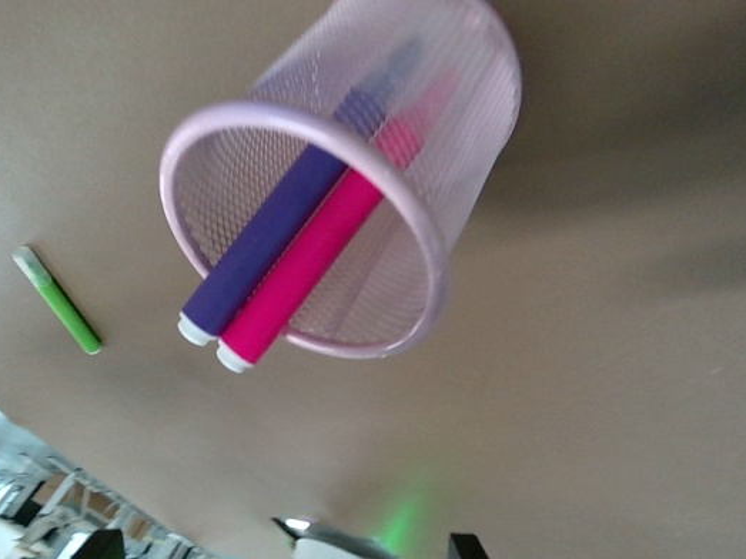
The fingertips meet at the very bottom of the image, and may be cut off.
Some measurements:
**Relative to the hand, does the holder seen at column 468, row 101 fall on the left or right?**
right

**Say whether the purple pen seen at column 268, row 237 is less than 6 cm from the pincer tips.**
No.

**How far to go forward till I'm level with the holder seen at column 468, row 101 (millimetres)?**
7

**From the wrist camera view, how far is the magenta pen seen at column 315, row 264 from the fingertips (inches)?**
3

